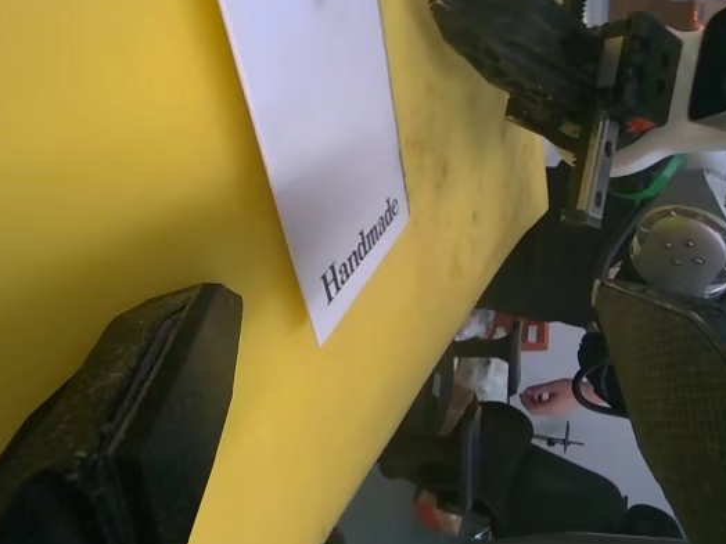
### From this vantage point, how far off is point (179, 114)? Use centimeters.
8.8 cm

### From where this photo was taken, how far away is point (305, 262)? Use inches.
4.5 in

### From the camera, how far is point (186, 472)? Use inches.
2.8 in

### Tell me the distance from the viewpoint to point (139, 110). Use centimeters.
8.2 cm

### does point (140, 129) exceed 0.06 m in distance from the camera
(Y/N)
Y

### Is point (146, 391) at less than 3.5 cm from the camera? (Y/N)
N

